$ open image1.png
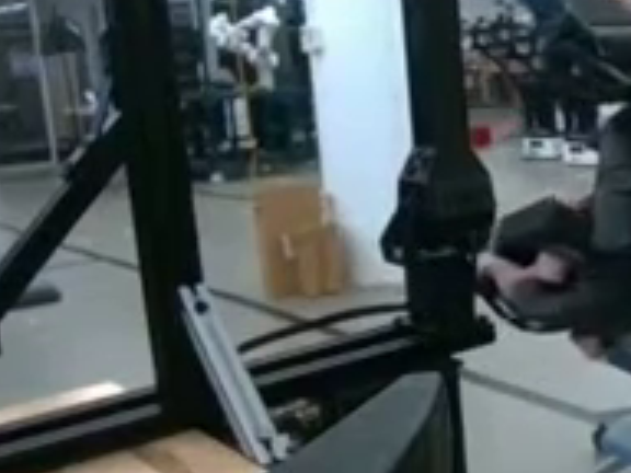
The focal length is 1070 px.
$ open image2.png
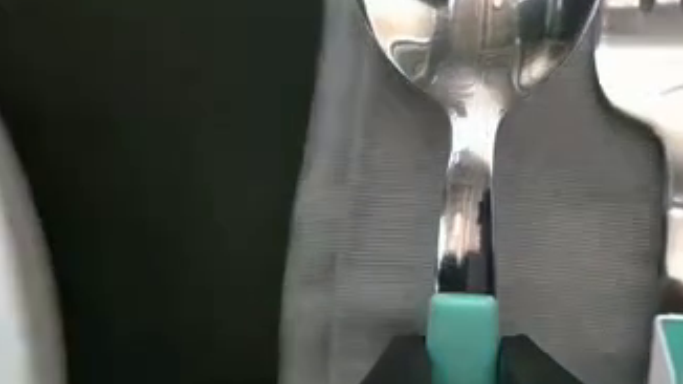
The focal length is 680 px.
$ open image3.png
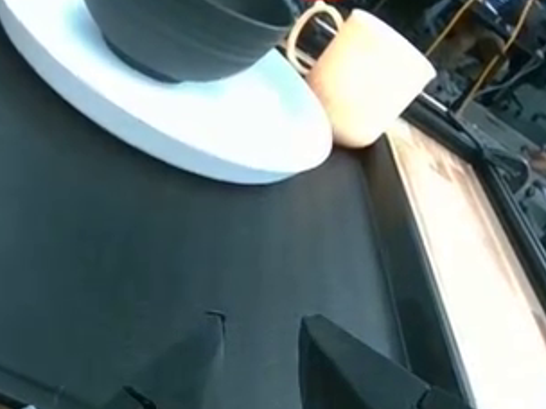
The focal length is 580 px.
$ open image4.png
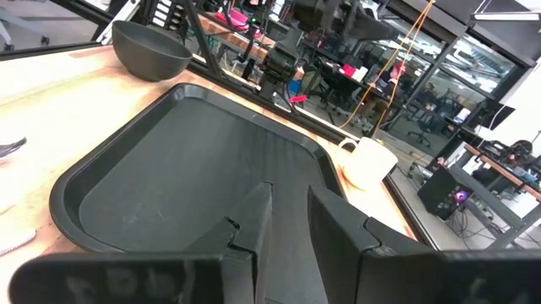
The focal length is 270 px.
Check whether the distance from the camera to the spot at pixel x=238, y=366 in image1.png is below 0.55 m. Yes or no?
No
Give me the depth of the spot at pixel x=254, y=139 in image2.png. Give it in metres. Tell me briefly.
Looks like 0.13 m.
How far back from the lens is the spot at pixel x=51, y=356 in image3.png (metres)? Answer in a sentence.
It's roughly 0.20 m from the lens.
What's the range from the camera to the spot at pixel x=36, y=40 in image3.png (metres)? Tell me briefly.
Around 0.30 m.
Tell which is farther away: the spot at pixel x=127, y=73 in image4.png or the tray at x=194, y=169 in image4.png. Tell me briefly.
The spot at pixel x=127, y=73 in image4.png.
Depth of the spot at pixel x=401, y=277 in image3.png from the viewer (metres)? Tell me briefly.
Maybe 0.40 m.
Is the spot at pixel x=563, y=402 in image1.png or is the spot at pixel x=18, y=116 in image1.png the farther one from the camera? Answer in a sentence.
The spot at pixel x=18, y=116 in image1.png is the farther one.
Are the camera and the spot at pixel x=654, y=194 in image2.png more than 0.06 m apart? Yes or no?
Yes
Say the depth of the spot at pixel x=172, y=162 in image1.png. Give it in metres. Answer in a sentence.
I'd say 0.80 m.
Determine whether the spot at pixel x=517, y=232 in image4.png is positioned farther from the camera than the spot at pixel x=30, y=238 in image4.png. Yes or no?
Yes
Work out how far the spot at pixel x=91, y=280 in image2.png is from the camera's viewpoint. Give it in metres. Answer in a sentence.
I'd say 0.14 m.
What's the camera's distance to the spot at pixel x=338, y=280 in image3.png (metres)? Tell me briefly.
Approximately 0.36 m.
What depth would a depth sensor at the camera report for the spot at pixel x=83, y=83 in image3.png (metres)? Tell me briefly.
Maybe 0.30 m.
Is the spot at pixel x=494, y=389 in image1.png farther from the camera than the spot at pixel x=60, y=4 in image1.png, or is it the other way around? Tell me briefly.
Farther: the spot at pixel x=60, y=4 in image1.png
